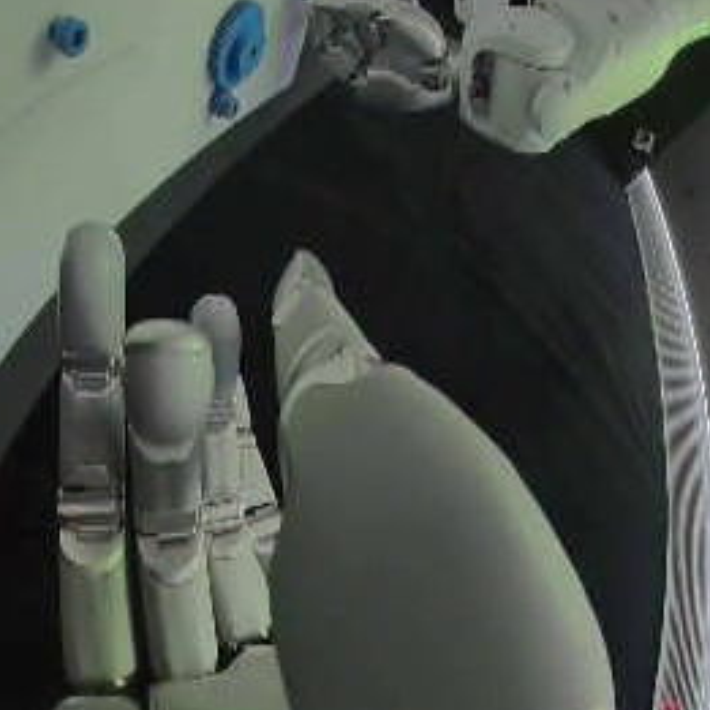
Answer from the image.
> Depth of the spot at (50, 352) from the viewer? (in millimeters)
Its depth is about 225 mm.
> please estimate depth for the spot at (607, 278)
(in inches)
It's about 61.3 in away.
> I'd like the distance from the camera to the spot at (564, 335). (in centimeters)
Depth: 116.6 cm.
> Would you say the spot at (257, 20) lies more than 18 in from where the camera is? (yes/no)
No
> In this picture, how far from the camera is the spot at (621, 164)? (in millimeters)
I'd say 2577 mm.
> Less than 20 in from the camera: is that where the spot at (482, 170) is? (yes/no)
No
